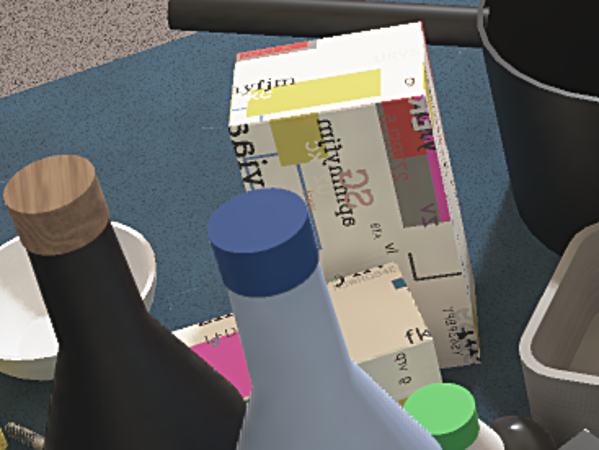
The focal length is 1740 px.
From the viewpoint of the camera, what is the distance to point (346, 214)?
2.697 ft

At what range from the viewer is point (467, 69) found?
108.8cm

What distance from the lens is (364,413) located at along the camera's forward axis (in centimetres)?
54.0

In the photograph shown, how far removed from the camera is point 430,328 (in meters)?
0.86

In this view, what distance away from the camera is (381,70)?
80.2 centimetres

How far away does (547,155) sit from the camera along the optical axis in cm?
88.4

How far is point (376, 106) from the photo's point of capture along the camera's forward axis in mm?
784

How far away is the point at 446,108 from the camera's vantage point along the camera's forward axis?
1.06 m
